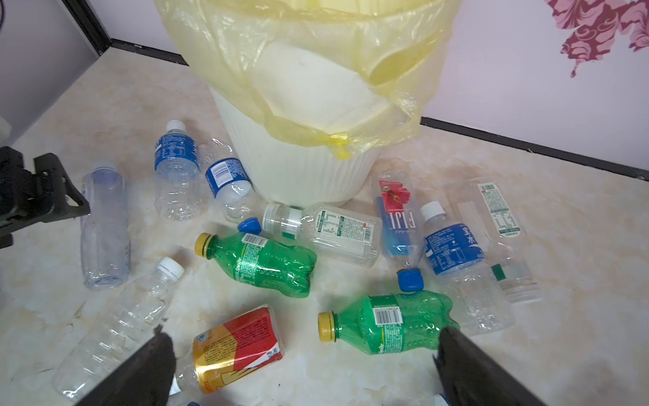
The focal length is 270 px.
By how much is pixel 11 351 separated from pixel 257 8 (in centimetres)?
48.1

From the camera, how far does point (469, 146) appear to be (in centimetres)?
51.5

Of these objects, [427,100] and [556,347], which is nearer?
[427,100]

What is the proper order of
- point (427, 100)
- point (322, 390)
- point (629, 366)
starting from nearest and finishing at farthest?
1. point (427, 100)
2. point (322, 390)
3. point (629, 366)

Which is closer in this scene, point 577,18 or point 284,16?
point 284,16

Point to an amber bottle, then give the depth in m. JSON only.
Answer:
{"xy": [236, 346], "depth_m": 0.296}

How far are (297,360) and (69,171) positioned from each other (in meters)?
0.469

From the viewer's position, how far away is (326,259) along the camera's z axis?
1.332 feet

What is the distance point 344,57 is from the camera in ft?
0.600

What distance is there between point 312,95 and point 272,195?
227mm

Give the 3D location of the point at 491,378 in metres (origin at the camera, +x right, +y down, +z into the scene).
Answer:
(0.042, 0.041, 0.075)

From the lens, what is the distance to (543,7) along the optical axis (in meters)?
0.392

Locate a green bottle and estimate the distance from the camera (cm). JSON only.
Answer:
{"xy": [390, 321], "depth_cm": 31.8}

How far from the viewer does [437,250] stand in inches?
14.71

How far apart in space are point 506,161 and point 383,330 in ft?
1.252

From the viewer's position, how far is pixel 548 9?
1.290 ft

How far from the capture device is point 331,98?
0.216m

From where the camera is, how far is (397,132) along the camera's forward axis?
0.257m

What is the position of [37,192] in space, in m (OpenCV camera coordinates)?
(-0.278, -0.010, 0.243)
